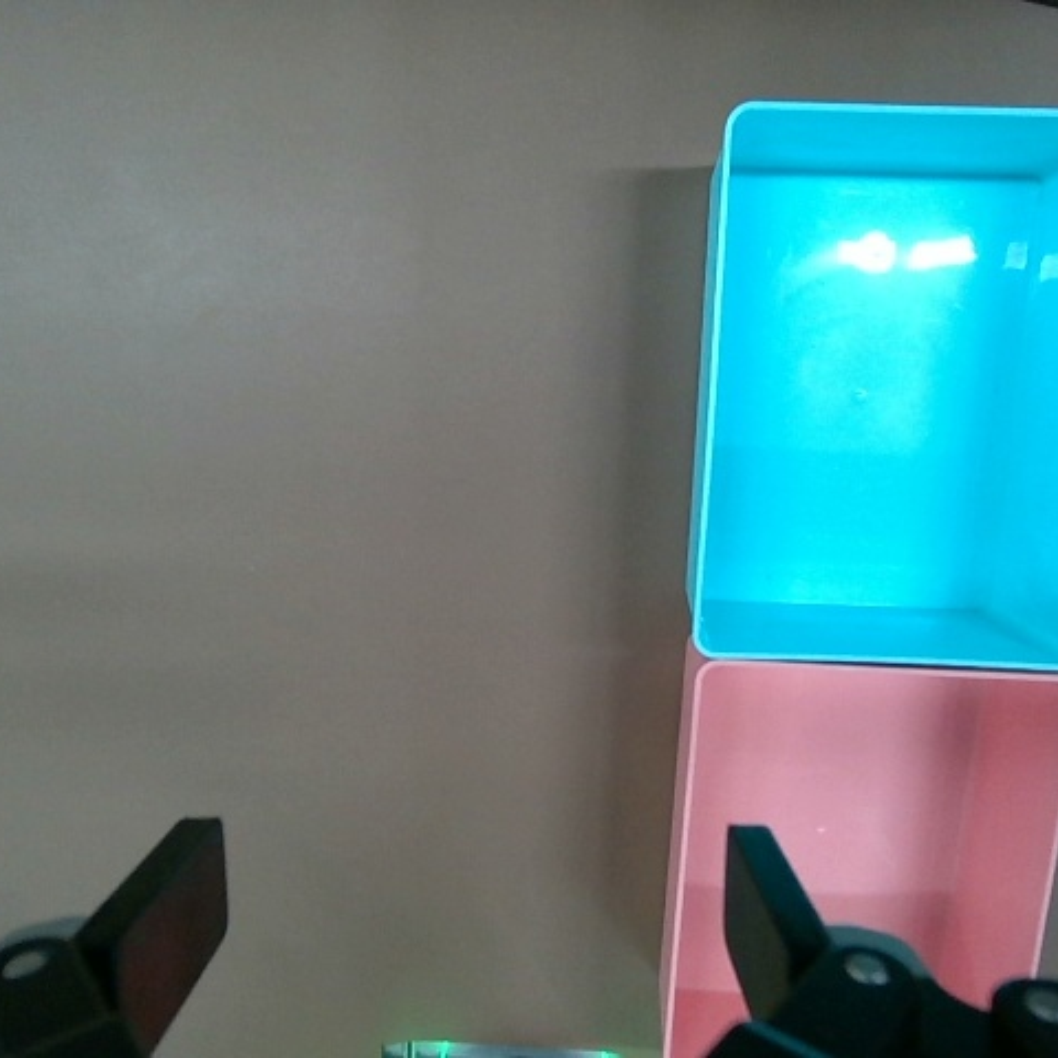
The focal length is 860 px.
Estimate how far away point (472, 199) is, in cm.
57.4
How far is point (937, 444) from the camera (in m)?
0.594
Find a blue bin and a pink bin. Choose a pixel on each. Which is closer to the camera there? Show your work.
Blue bin: pixel (926, 270), depth ≈ 57.4 cm
Pink bin: pixel (909, 787), depth ≈ 63.6 cm
Comparison: 57.4 < 63.6
Closer: blue bin
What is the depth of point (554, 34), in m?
0.553
